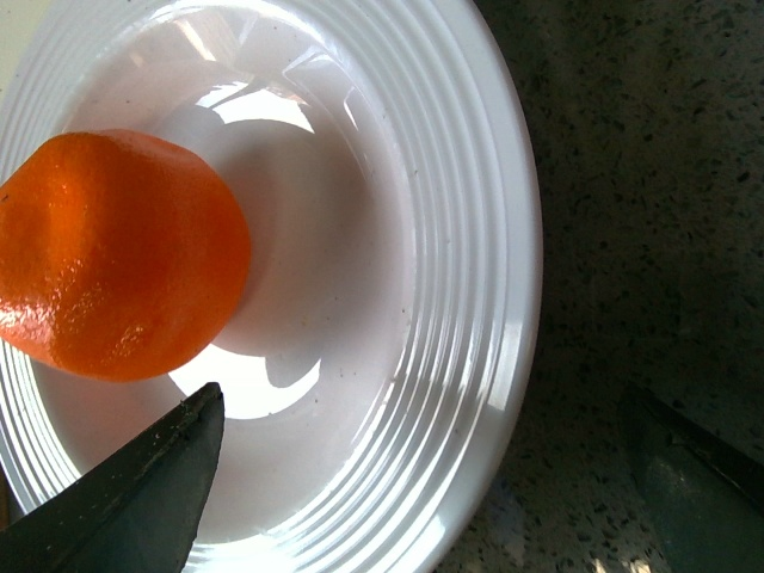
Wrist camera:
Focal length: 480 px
Does the hand's line of travel pass the plate at <359, 124> at a distance of 20 mm or less?
Nope.
To center the orange at <125, 235> on the gripper's axis, what sideways and vertical motion is required? [mm] A rough figure will do.
Left 71 mm; up 24 mm.
What's the forward offset of the plate at <359, 124> from the fingertips along the tool axis? [mm] A rough figure will do.
59 mm.
